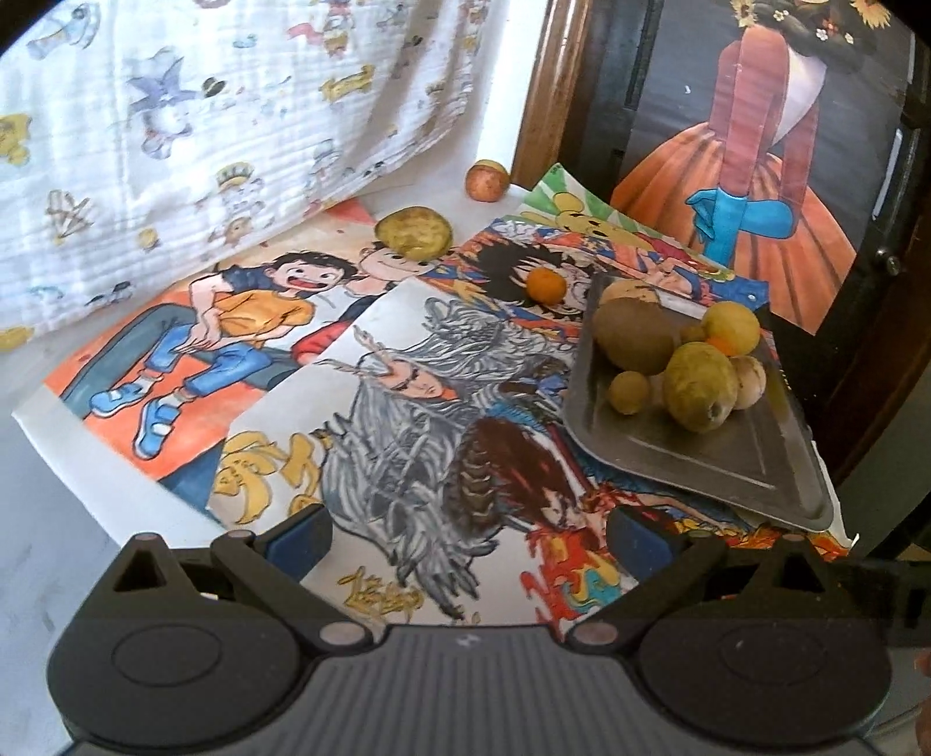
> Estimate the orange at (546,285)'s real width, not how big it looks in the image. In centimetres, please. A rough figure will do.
Close to 4 cm.
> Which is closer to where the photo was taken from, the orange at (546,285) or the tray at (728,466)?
Closer: the tray
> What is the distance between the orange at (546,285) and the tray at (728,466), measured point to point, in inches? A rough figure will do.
Straight line: 8 in.
